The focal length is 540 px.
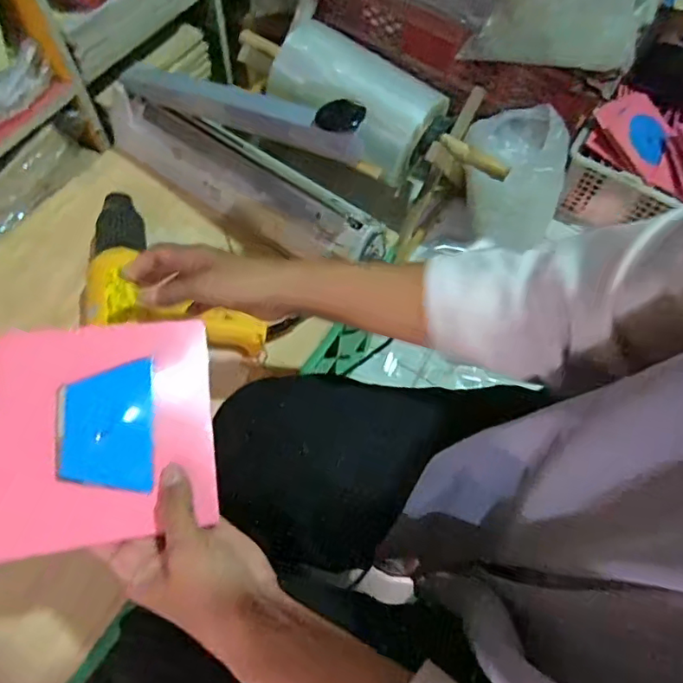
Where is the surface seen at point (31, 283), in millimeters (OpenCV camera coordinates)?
(-364, -70, 626)

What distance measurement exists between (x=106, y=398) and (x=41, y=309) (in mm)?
323

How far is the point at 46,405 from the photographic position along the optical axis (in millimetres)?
351

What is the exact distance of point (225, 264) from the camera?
0.433 meters

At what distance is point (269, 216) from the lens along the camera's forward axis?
0.629 metres

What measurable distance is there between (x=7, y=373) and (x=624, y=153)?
1.051m

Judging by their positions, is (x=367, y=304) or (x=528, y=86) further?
(x=528, y=86)

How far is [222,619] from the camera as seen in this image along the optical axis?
0.327 meters

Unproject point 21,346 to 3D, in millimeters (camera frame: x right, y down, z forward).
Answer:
(-209, 2, 352)

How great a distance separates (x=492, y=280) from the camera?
0.387 metres

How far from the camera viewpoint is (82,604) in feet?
1.690

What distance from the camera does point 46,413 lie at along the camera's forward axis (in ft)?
1.149

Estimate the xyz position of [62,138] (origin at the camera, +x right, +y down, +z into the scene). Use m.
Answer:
(-0.392, -0.286, 0.730)

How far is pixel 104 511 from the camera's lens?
35.1 centimetres

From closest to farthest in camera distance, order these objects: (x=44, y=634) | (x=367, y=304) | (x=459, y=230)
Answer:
1. (x=367, y=304)
2. (x=44, y=634)
3. (x=459, y=230)

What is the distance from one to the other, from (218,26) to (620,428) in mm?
887

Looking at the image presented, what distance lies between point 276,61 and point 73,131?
37.5 centimetres

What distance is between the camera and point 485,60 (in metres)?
0.868

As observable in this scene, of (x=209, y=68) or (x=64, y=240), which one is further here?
(x=209, y=68)

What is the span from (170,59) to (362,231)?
510mm

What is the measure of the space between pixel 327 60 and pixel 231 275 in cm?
61.1

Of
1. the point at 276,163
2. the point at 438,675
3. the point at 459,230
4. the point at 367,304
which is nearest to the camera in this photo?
the point at 438,675

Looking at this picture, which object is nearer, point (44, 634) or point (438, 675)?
point (438, 675)
